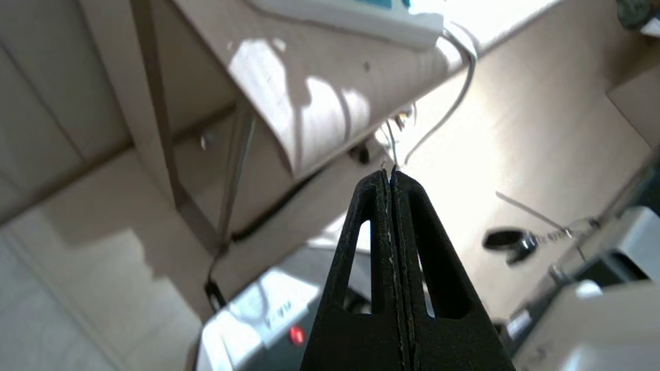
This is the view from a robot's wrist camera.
Query: Of the spot at (579, 201) and the counter at (297, 109), which sits deeper in the scene? Use a full sentence.
Result: Comparing the counter at (297, 109) and the spot at (579, 201), the more distant object is the spot at (579, 201).
Query: Taking the spot at (120, 168) as the closer one, how much farther is the spot at (466, 244)? Use a full sentence.
Result: Seen from the camera, the spot at (466, 244) lies further off than the spot at (120, 168) by about 9.6 inches.
Query: Which object has the greater depth, the spot at (128, 320) or the spot at (450, 13)? Use a full sentence.
Result: Between the spot at (128, 320) and the spot at (450, 13), the greater distance from the camera belongs to the spot at (128, 320).
